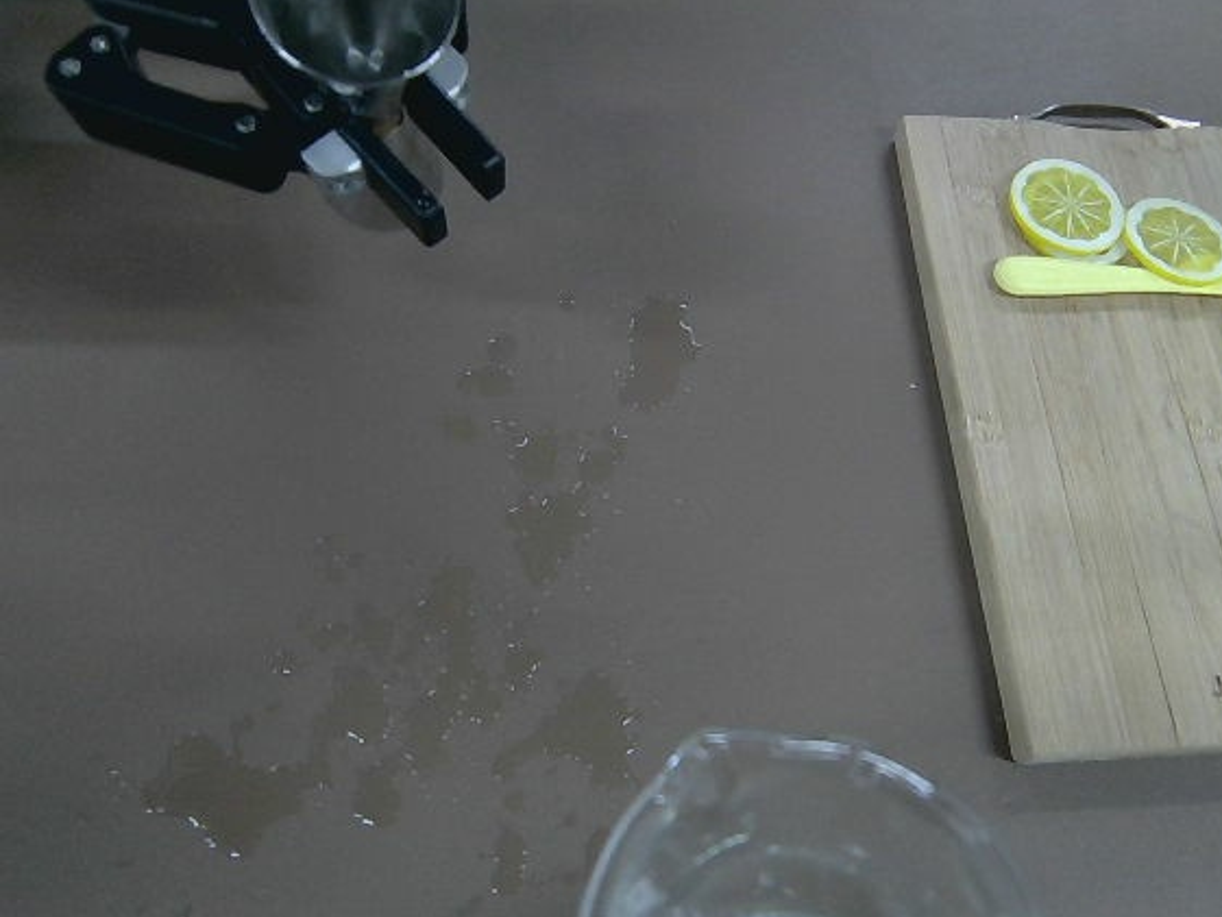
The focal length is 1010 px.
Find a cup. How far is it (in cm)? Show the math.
Position in the image: (780, 861)
Endpoints: (600, 859), (1005, 859)
Size in pixels = 1005 - 600 = 405 px
Real size: about 15.6 cm
Depth = focal length * real size / size in pixels = 1010 * 15.6 / 405 = 38.9 cm
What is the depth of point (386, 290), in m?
0.47
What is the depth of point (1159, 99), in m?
0.58
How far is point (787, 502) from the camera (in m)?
0.45
